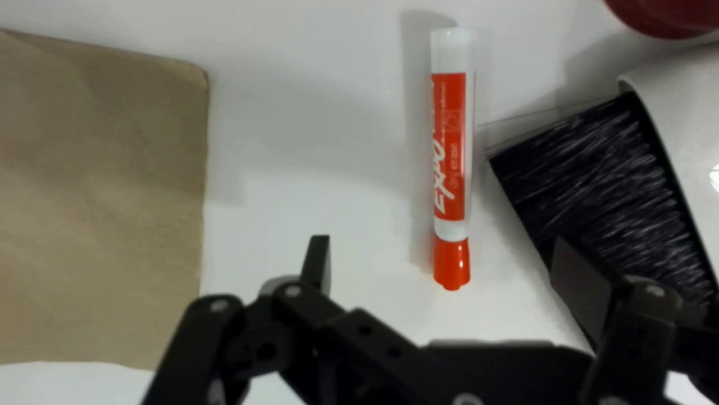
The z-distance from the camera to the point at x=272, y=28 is 17.0 cm.
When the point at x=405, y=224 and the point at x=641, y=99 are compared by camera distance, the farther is the point at x=405, y=224.
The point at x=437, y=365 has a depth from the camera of 7.8 cm.
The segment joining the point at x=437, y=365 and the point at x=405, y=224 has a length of 12.9 cm.
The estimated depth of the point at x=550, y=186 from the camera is 17.9 cm.
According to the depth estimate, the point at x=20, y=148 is 18.2 cm from the camera.
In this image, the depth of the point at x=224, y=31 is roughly 17.0 cm.
